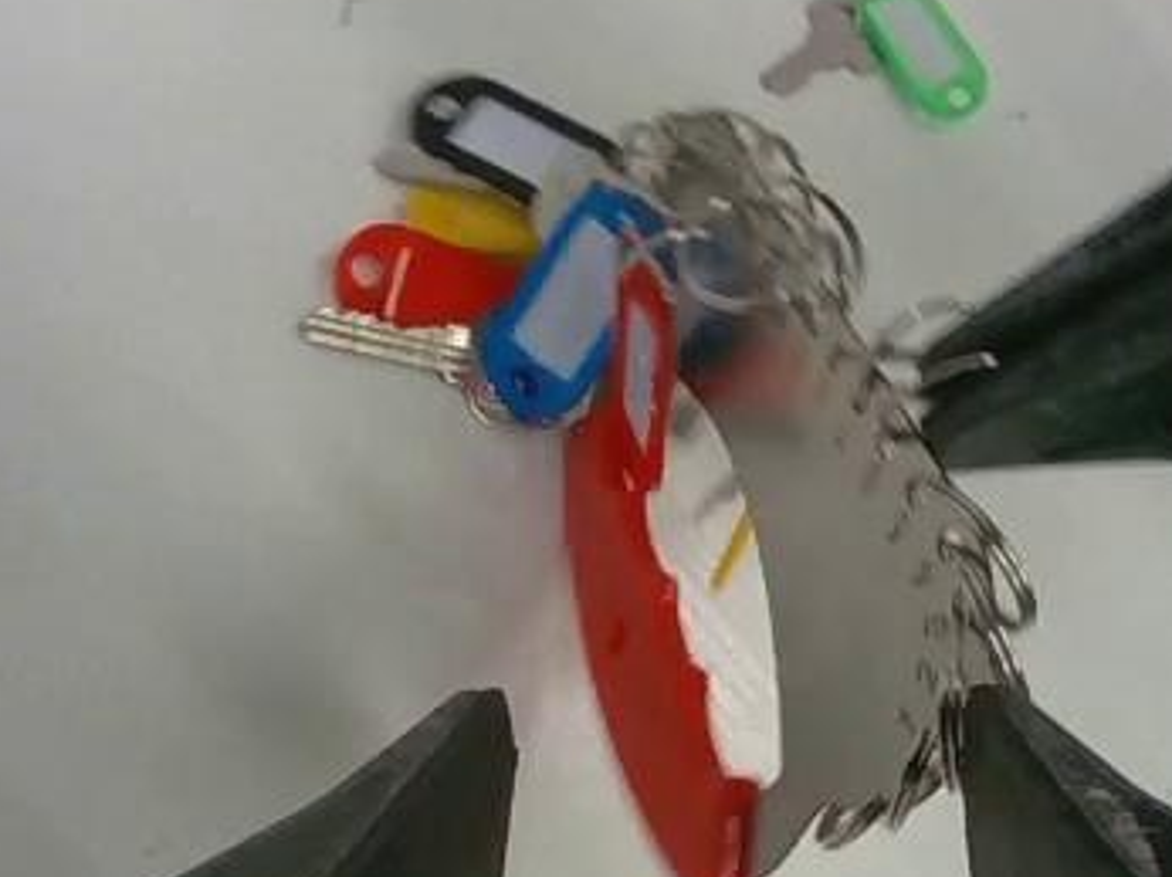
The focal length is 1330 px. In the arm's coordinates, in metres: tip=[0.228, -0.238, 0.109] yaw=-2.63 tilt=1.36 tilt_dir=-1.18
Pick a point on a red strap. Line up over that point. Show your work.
Red strap: at (635, 645)
Where the gripper would land: (436, 872)
Gap right in the picture ≈ 0.020 m
Gap up in the picture ≈ 0.034 m
Picture right, in the arm's axes = (cos(yaw), sin(yaw)) = (cos(-2.63), sin(-2.63)) = (-0.872, -0.490)
Picture up, in the arm's axes = (-sin(yaw), cos(yaw)) = (0.490, -0.872)
Move = gap right × picture right + gap up × picture up = 0.020 × (-0.872, -0.490) + 0.034 × (0.490, -0.872) = (-0.001, -0.039) m
Target = tip + move = (0.228, -0.238) + (-0.001, -0.039) = (0.227, -0.277) m
Distance to move = √((-0.001)² + (-0.039)²) = 0.039 m
Lined up already (within 0.02 m)? 0.039 ≥ 0.02, so no
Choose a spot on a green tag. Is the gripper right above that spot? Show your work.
Green tag: at (885, 45)
Where the gripper would land: (436, 872)
Gap right in the picture ≈ 0.101 m
Gap up in the picture ≈ 0.236 m
Picture right, in the arm's axes = (cos(yaw), sin(yaw)) = (cos(-2.63), sin(-2.63)) = (-0.872, -0.490)
Picture up, in the arm's axes = (-sin(yaw), cos(yaw)) = (0.490, -0.872)
Move = gap right × picture right + gap up × picture up = 0.101 × (-0.872, -0.490) + 0.236 × (0.490, -0.872) = (0.028, -0.255) m
Target = tip + move = (0.228, -0.238) + (0.028, -0.255) = (0.256, -0.493) m
Distance to move = √(0.028² + (-0.255)²) = 0.257 m
Lined up (within 0.02 m)? 0.257 ≥ 0.02, so no
